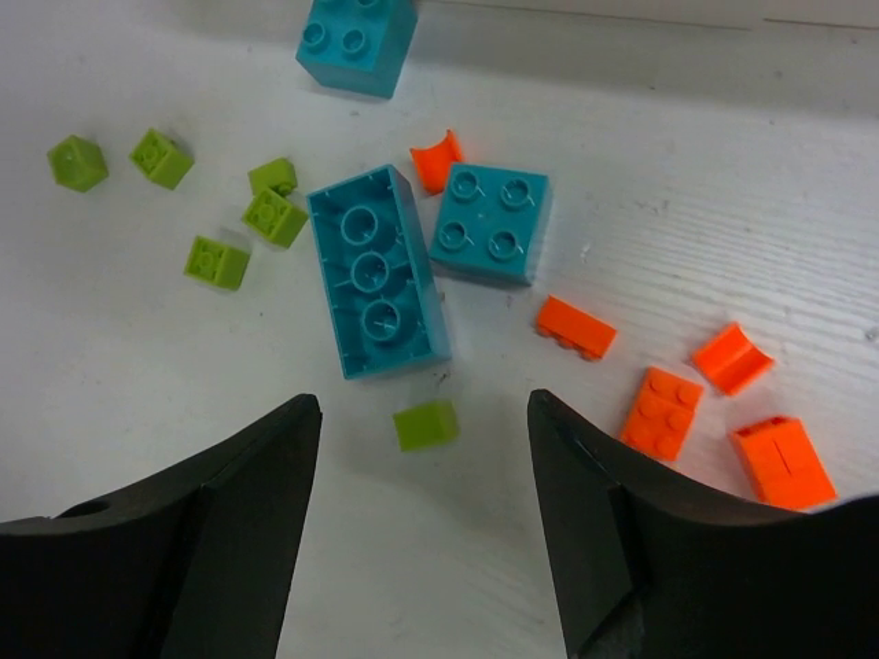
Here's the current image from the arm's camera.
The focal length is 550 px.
In this photo, is the gripper on the right or the left side of the teal-blue plastic brick @ 389,326? right
Going by the photo, to move the teal-blue plastic brick @ 389,326 to where the orange brick @ 664,411 is, would you go right or left? right
